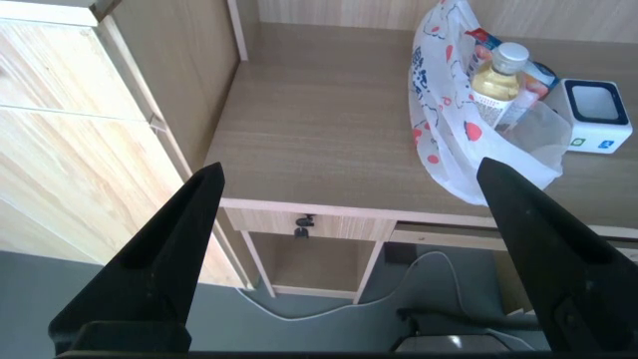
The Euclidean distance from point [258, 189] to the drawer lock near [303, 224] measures 8.9 cm.
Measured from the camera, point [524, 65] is 41.3 cm away.
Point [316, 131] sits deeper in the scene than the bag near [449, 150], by 8.9 cm.
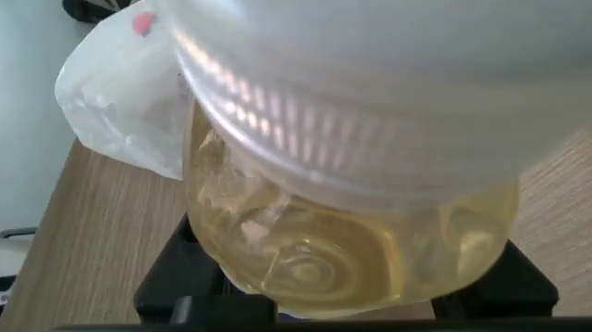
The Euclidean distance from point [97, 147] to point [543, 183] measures 42.5 cm.
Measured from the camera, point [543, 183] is 27.1 cm away.
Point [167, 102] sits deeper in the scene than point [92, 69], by 4.2 cm.
